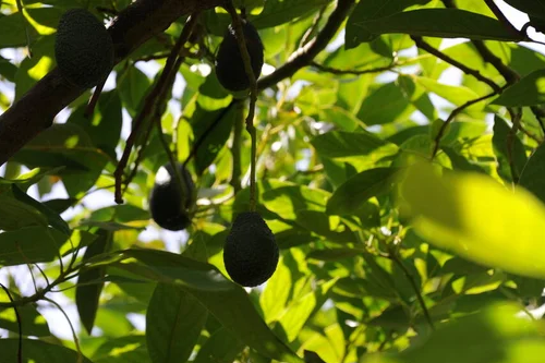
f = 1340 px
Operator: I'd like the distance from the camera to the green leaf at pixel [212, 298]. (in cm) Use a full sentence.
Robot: Relative to the camera, the green leaf at pixel [212, 298] sits at a depth of 139.3 centimeters.
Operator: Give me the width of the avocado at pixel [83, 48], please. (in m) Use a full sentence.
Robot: The real width of the avocado at pixel [83, 48] is roughly 0.062 meters.
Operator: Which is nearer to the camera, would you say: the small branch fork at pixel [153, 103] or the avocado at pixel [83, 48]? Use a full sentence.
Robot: Between the small branch fork at pixel [153, 103] and the avocado at pixel [83, 48], the lens is nearest to the avocado.
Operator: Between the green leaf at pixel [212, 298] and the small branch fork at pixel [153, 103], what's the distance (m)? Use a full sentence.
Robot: In the real scene, the green leaf at pixel [212, 298] and the small branch fork at pixel [153, 103] are separated by 0.438 meters, point to point.
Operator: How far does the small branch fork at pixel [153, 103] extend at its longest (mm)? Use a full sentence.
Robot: The real-world length of the small branch fork at pixel [153, 103] comes to approximately 263 millimeters.
